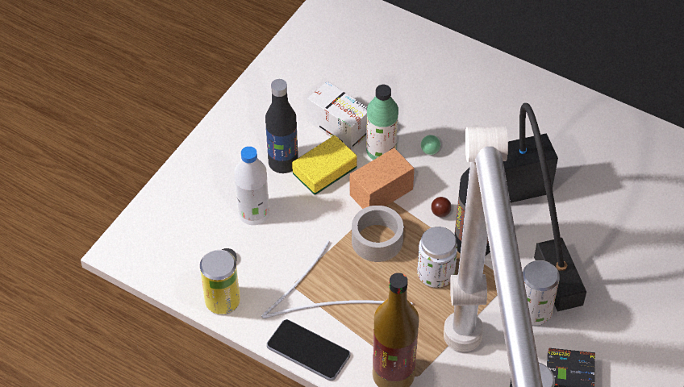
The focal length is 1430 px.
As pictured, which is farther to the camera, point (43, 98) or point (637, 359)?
point (43, 98)

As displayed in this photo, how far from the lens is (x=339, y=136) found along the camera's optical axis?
286.0 cm

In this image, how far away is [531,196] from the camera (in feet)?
9.130

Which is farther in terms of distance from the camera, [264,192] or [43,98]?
[43,98]

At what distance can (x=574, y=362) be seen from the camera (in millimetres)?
2536

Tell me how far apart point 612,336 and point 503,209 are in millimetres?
626

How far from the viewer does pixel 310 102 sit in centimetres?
285.2

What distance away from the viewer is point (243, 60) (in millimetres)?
3967

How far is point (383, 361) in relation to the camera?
2.454 meters

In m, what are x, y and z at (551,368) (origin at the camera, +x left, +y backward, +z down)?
(-0.371, -2.528, 0.311)

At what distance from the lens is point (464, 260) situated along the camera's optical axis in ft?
7.817

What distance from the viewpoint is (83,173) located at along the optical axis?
12.225 ft

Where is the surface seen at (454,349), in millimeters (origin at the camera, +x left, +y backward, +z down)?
(-203, -2575, 282)

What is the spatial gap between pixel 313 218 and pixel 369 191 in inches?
5.07

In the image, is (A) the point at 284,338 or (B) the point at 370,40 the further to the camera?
(B) the point at 370,40

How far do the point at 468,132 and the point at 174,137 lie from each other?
5.824 ft

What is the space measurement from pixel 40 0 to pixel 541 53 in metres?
1.741
